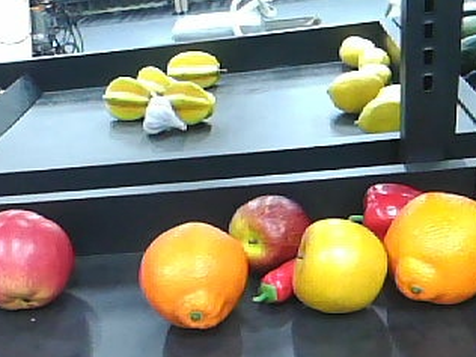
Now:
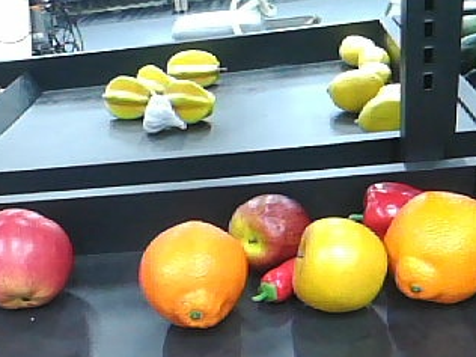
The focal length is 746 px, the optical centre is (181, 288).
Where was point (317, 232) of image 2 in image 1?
[317, 233]
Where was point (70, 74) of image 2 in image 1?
[70, 75]
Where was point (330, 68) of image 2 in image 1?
[330, 69]
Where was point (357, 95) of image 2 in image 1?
[358, 96]
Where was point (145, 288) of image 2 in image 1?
[145, 289]
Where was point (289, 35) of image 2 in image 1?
[289, 36]
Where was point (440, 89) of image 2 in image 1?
[440, 90]
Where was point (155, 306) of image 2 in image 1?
[156, 307]
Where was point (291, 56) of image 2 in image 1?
[291, 57]
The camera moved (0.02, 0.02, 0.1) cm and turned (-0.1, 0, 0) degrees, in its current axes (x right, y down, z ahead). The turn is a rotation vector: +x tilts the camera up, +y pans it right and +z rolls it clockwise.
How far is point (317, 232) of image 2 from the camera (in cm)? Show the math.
Same point in image 1: (317, 233)
Lens distortion: small
Corrected for the turn = (317, 233) rotated by (0.1, 0, 0) degrees = (317, 232)
Shift in x = 317 - 317 = 0 px, too small to triangulate
Depth by eye ≈ 64.1 cm
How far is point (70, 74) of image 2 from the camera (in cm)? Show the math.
Same point in image 1: (70, 75)
Lens distortion: small
Corrected for the turn = (70, 75) rotated by (0.1, 0, 0) degrees = (70, 74)
Shift in x = 70 - 70 = 0 px, too small to triangulate
Depth by eye ≈ 157.8 cm
